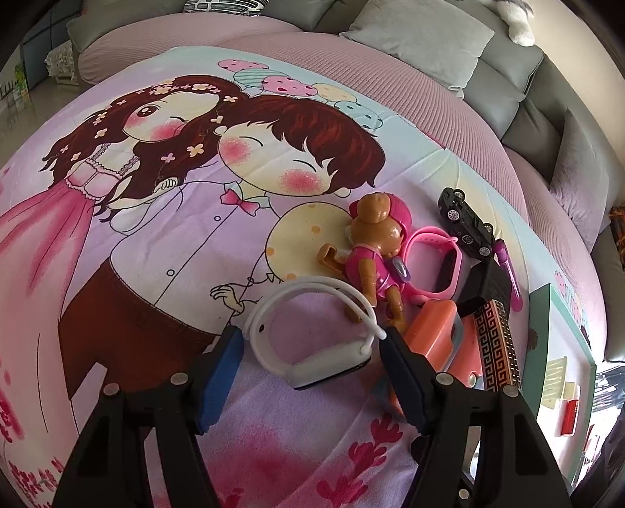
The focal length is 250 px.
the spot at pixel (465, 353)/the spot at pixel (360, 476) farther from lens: spot at pixel (465, 353)
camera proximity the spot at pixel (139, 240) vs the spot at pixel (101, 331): spot at pixel (101, 331)
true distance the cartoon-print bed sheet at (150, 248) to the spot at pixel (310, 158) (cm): 13.0
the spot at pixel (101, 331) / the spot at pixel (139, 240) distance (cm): 5.7
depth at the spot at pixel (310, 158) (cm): 18.0
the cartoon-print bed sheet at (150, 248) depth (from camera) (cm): 11.8
